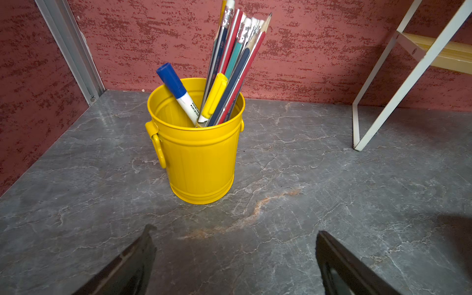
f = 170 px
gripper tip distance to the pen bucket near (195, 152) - 3 inches
